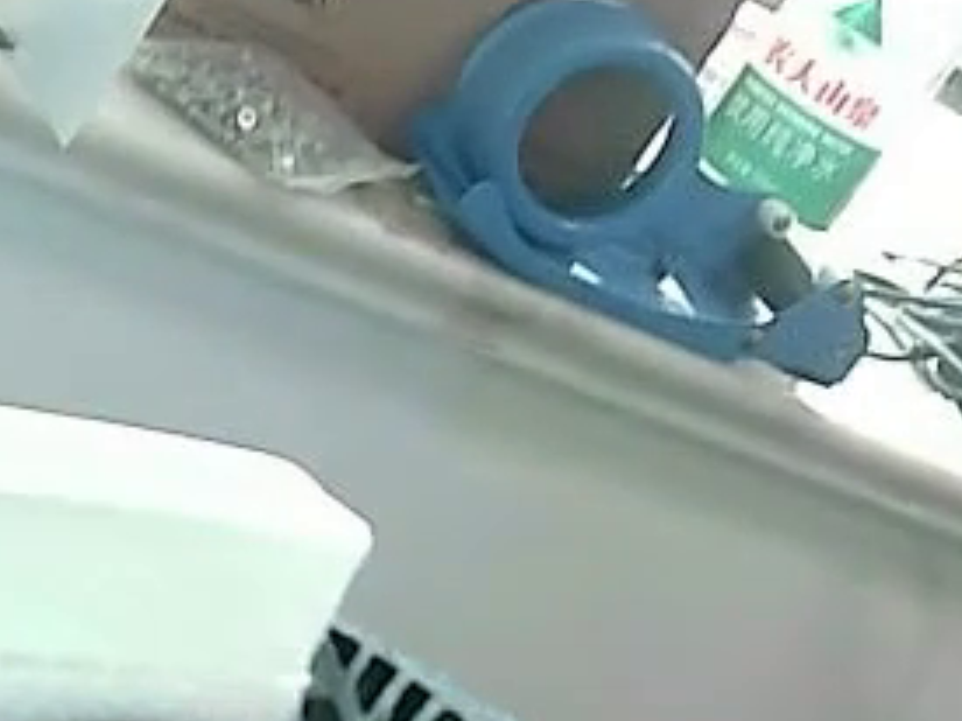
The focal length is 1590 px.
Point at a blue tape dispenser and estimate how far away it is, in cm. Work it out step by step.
Pixel: (687, 257)
Opposite edges: (488, 33), (730, 359)
Span in pixels = √((730 − 488)² + (359 − 33)²) = 406 px
Real span ≈ 14.7 cm
Distance = focal length × real span / span in pixels = 1590 × 14.7 / 406 = 57.6 cm
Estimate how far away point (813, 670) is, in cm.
65.1
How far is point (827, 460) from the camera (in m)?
0.60
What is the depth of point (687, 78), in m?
0.56
